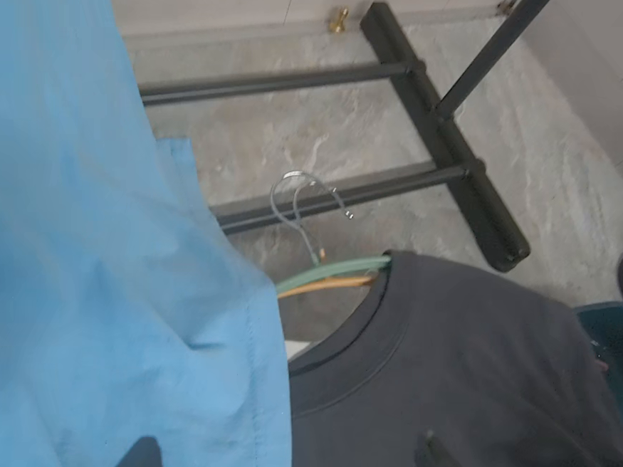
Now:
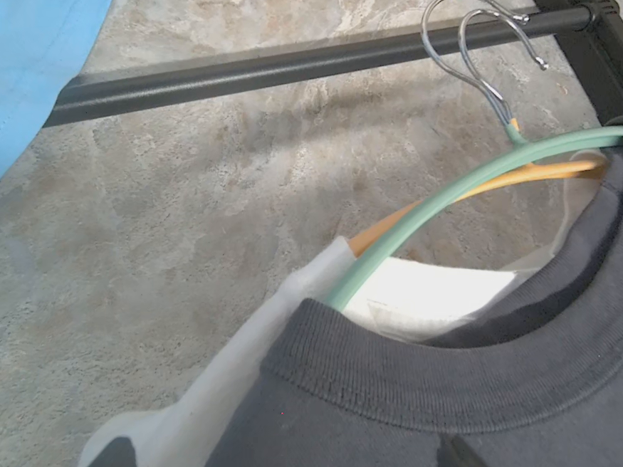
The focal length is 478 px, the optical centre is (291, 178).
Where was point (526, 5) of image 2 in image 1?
[425, 160]
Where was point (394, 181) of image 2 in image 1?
[324, 294]
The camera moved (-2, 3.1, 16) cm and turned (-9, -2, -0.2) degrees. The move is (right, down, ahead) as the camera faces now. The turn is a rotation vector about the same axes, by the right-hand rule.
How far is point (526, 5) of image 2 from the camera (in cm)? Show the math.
Same point in image 1: (425, 160)
Lens distortion: small, but non-square pixels can throw off triangulation
Estimated depth ≈ 42.9 cm
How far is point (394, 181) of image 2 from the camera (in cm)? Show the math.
Same point in image 1: (324, 294)
Lens distortion: small, but non-square pixels can throw off triangulation
Estimated depth ≈ 32.9 cm
